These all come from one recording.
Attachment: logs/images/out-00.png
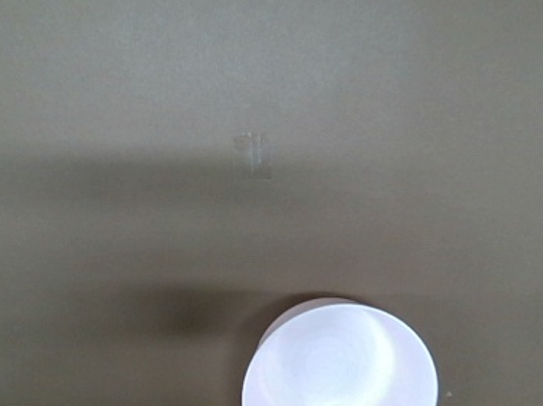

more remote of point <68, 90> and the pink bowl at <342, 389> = pink bowl at <342, 389>
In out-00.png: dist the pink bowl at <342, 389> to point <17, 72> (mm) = 295
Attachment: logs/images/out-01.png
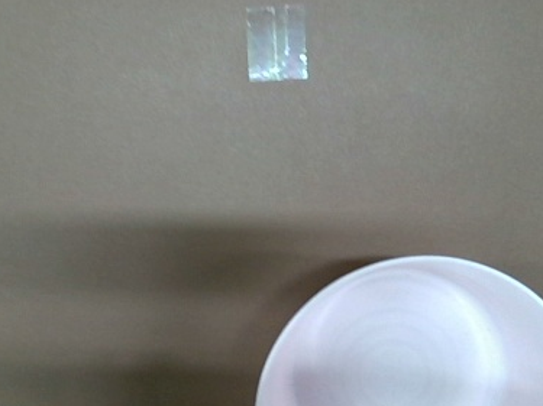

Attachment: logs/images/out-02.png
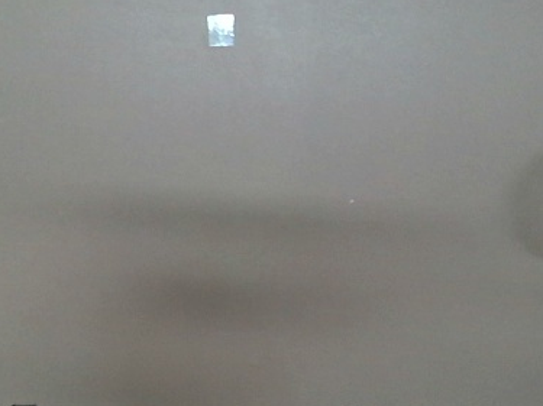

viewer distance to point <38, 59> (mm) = 551
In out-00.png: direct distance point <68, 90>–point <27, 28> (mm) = 43
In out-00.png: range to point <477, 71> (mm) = 361
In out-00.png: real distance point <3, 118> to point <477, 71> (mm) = 294
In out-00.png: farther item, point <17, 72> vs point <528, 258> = point <528, 258>
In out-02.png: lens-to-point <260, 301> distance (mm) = 603
